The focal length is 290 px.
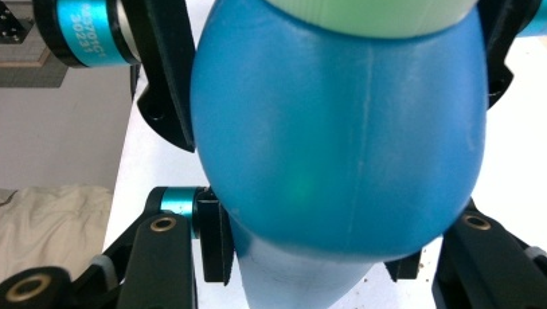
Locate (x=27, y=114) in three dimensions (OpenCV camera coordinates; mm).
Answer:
(-888, -143, 1033)

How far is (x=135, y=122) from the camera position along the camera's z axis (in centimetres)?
29.0

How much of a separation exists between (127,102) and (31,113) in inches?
13.24

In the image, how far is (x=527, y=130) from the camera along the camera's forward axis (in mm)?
302

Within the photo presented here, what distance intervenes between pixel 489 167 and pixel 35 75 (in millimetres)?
1467

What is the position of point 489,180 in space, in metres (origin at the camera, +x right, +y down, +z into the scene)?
(0.199, 0.024, 0.269)

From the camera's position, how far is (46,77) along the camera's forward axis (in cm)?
113.0

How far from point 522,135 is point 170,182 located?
350mm

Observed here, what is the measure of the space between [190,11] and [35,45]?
1214 mm

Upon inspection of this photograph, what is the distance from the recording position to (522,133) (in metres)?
0.30

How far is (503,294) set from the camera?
0.05 meters

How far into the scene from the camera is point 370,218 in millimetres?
47

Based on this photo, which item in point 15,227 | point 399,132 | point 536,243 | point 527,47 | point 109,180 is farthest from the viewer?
point 109,180

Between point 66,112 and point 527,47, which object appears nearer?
point 527,47

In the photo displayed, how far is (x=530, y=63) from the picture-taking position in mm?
359

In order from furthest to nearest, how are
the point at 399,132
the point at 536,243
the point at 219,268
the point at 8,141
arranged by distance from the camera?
the point at 8,141 → the point at 536,243 → the point at 219,268 → the point at 399,132

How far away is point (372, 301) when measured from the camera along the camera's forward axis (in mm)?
212

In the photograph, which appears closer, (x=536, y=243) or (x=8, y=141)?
(x=536, y=243)

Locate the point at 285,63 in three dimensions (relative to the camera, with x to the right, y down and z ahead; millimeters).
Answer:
(2, -13, 41)

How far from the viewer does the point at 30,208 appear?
0.35 meters

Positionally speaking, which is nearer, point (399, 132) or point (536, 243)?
point (399, 132)

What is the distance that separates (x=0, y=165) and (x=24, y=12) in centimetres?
81.5

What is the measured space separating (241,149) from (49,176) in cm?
111.8
